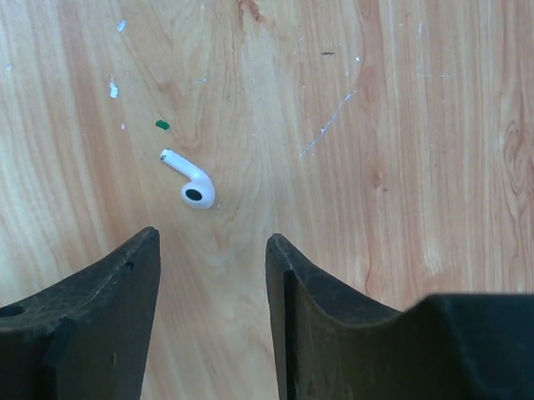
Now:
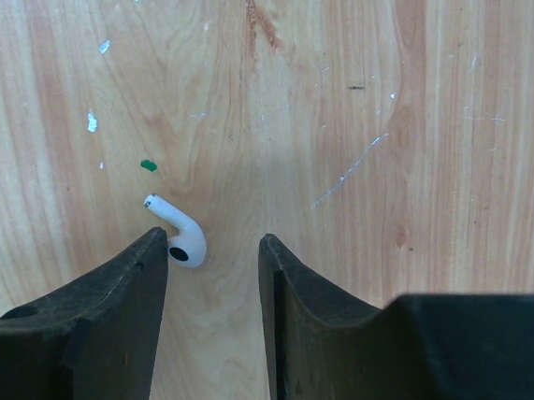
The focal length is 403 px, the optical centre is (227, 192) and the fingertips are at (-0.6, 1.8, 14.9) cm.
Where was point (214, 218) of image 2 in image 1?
[219, 168]
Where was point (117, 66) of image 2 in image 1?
[132, 42]
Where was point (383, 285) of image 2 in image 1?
[365, 222]
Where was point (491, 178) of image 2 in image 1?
[445, 126]
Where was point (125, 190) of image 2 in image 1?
[144, 147]
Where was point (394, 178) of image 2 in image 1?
[365, 128]
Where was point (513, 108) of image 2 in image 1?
[456, 66]
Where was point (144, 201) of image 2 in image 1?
[160, 155]
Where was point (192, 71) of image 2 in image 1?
[193, 44]
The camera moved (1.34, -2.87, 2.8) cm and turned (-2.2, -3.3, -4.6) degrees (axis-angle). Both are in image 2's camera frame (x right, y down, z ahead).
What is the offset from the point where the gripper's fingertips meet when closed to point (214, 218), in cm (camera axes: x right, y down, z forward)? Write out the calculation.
Same point in image 1: (219, 168)
Lens distortion: small
Corrected for the turn = (219, 168) rotated by (2.2, 3.3, 4.6) degrees = (245, 153)
Shift in y = 153 - 218 = -65 px
Pixels from centre = 153 - 192 = -39 px
Depth = (focal length × move down - pixels from centre × move ahead) / shift = (403 × (-2.87) - (-39) × 2.8) / (-65) = (-1156.61 - (-109.2)) / (-65) = -1047.41 / (-65) = 16.1 cm
Right of the camera = (x - centre x) × depth / focal length = (214 - 227) × 16.1 / 403 = -0.5 cm
Down from the camera = (y - centre y) × depth / focal length = (218 - 192) × 16.1 / 403 = 1.0 cm
Offset = (right, down, depth) - fingertips = (-0.5, 1.0, 16.1) - (-0.6, 1.8, 14.9) = (0.1, -0.8, 1.2) cm
Between the fingers? maybe
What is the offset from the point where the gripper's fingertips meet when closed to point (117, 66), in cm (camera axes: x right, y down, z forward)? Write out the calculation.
Same point in image 1: (132, 42)
Lens distortion: small
Corrected for the turn = (132, 42) rotated by (2.2, 3.3, 4.6) degrees = (168, 20)
Shift in x = 168 - 117 = 51 px
Pixels from centre = 168 - 227 = -59 px
Depth = (focal length × move right - pixels from centre × move ahead) / shift = (403 × 1.34 - (-59) × 2.8) / 51 = (540.02 - (-165.2)) / 51 = 705.22 / 51 = 13.8 cm
Right of the camera = (x - centre x) × depth / focal length = (117 - 227) × 13.8 / 403 = -3.8 cm
Down from the camera = (y - centre y) × depth / focal length = (66 - 192) × 13.8 / 403 = -4.3 cm
Offset = (right, down, depth) - fingertips = (-3.8, -4.3, 13.8) - (-0.6, 1.8, 14.9) = (-3.2, -6.1, -1.1) cm
Between the fingers? no
